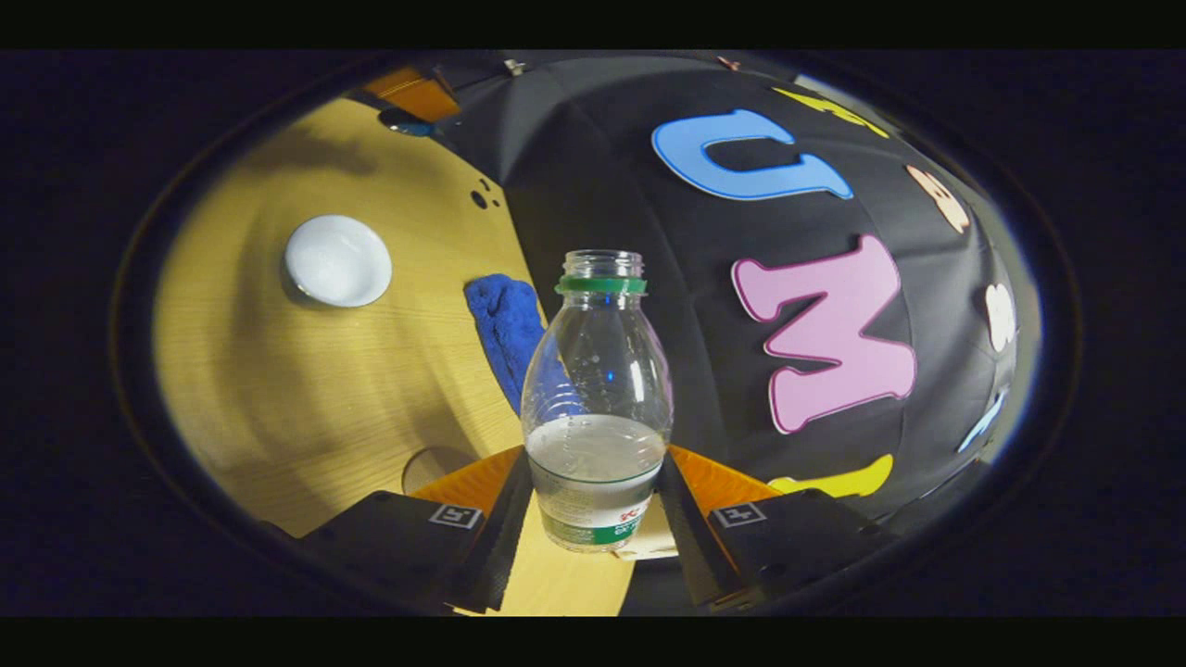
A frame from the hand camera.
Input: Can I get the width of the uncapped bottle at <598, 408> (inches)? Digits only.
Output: 2.3
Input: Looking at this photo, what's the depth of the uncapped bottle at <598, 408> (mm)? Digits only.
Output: 99
